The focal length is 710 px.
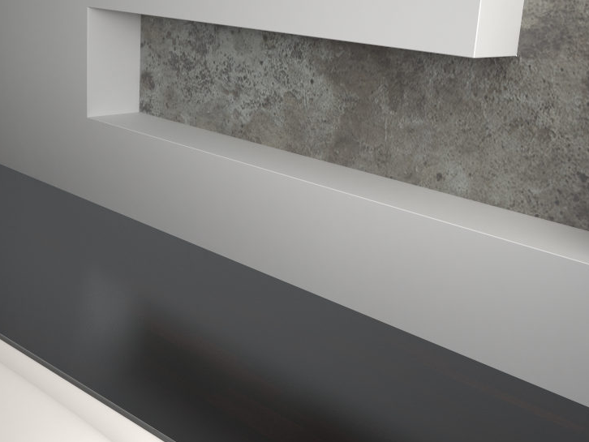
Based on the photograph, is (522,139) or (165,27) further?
(165,27)

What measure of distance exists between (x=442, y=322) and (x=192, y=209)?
1.14m

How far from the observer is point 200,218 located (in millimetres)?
2824

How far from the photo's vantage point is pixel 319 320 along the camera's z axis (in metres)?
2.31

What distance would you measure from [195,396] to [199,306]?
1.68 feet

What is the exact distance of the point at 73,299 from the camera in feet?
7.69

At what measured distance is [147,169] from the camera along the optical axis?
299 cm

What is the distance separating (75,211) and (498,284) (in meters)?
1.93

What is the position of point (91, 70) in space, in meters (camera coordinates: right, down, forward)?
(-0.90, -0.67, 3.16)

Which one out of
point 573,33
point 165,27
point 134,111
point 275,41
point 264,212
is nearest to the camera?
point 573,33

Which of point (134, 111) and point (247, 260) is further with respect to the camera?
point (134, 111)

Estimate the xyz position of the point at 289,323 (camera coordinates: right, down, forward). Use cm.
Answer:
(-2, 32, 228)

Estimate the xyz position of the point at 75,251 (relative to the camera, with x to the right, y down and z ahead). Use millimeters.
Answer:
(-817, 109, 2736)

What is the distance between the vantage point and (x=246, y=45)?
287 centimetres

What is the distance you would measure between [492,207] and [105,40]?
1.89 metres

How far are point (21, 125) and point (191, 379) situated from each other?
2.18 meters

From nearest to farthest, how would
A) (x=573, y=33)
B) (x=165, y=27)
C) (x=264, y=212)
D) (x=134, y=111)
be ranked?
(x=573, y=33) → (x=264, y=212) → (x=165, y=27) → (x=134, y=111)

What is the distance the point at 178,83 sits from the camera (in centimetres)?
319

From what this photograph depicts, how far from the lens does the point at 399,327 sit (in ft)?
7.49

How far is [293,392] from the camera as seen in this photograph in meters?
1.91

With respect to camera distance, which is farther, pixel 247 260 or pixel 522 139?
pixel 247 260

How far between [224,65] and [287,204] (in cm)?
81

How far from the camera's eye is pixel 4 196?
10.8 ft
